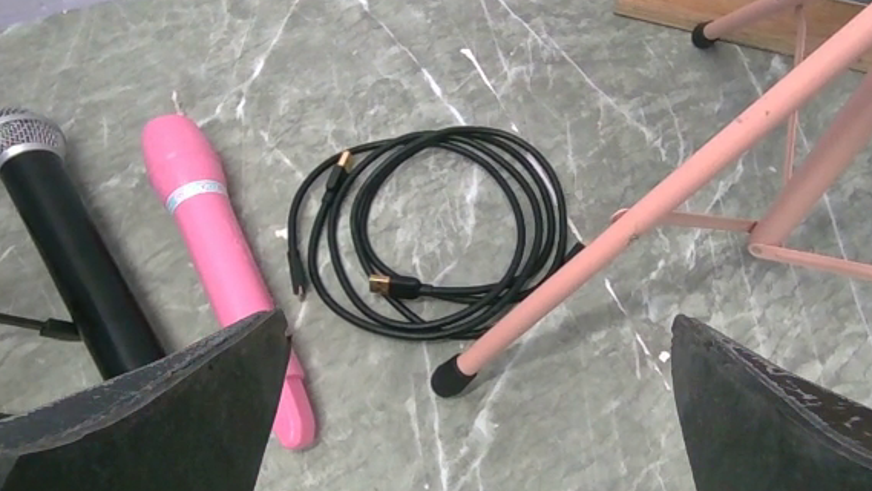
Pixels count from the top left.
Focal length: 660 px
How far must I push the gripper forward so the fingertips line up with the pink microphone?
The pink microphone: 8.8 in.
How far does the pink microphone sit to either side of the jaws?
7.9 in left, approximately.
